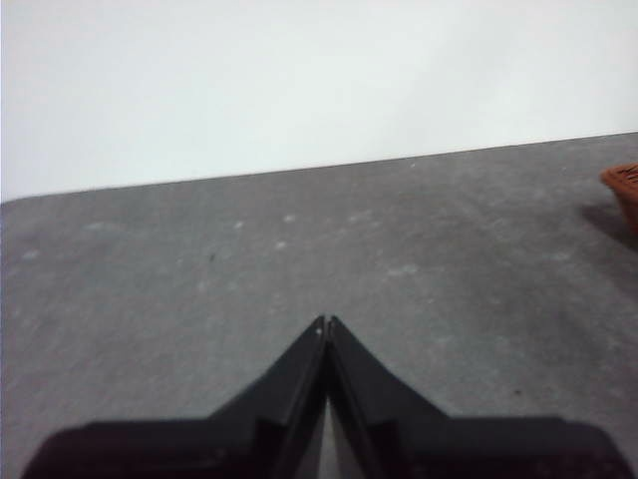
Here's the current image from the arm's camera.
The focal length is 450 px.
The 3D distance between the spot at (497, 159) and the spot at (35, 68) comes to 0.68 m.
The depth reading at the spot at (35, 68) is 0.60 m.
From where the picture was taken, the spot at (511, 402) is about 0.30 m away.
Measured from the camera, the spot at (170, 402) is 0.31 m away.
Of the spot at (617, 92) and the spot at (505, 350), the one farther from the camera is the spot at (617, 92).
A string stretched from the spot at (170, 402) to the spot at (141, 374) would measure 0.04 m.
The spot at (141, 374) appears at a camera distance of 0.34 m.
